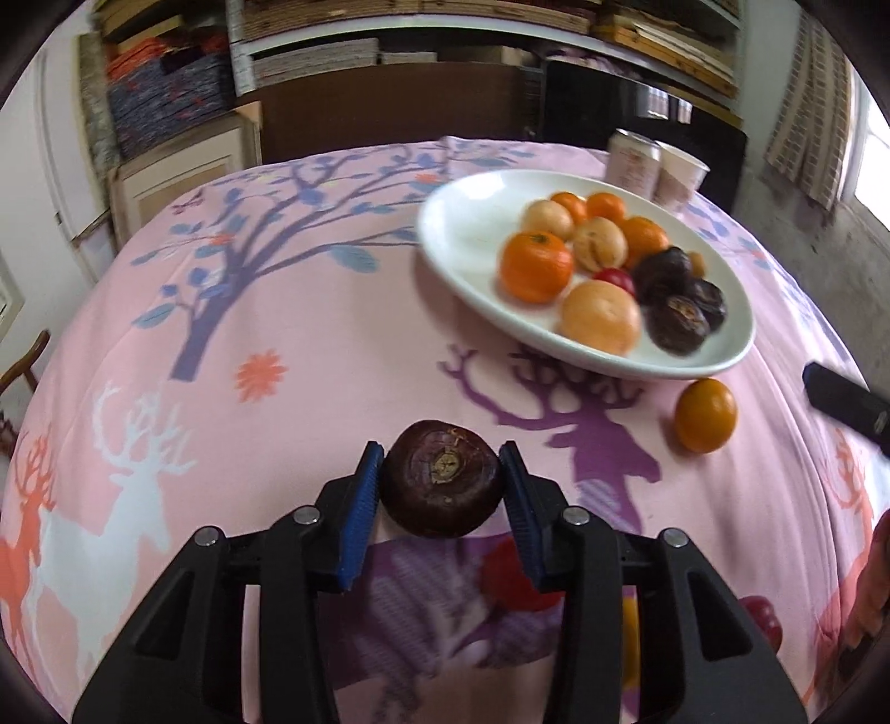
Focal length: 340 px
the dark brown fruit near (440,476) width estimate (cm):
3.9
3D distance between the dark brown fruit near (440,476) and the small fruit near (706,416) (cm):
12.7
